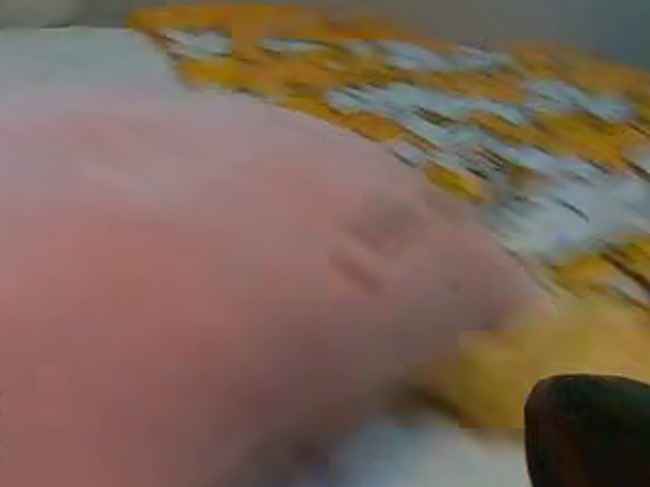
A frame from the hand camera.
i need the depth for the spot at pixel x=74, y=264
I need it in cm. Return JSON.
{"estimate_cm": 24.0}

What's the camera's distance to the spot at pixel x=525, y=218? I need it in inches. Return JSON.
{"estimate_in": 25.1}

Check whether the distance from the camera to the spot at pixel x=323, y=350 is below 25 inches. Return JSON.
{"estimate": true}

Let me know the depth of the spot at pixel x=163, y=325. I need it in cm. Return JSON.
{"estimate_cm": 23.7}

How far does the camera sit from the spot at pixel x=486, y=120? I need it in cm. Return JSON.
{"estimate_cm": 87.5}

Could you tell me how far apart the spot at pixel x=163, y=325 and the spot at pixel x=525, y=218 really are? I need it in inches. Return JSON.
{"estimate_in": 17.6}

